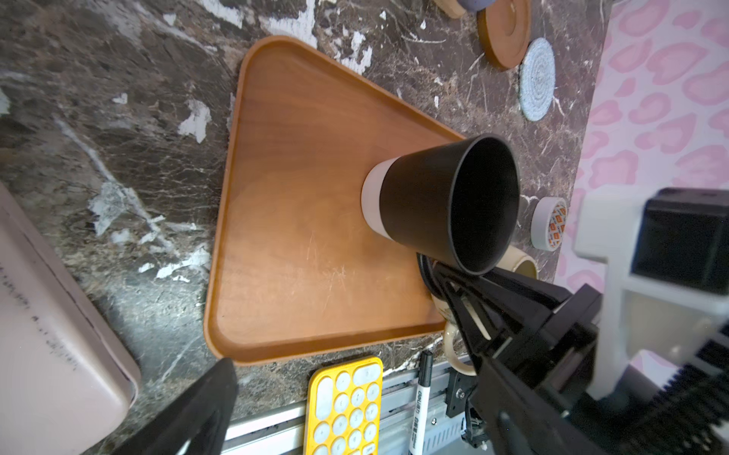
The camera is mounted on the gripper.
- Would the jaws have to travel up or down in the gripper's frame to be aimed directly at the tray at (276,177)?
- up
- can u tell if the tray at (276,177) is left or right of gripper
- left
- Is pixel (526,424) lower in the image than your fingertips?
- yes
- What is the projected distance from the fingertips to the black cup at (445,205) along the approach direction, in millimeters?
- ~77 millimeters
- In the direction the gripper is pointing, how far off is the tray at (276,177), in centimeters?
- ~12.6 centimeters
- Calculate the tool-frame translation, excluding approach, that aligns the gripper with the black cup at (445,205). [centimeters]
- right 5.5 centimeters and up 3.1 centimeters
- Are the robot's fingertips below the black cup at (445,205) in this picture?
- yes
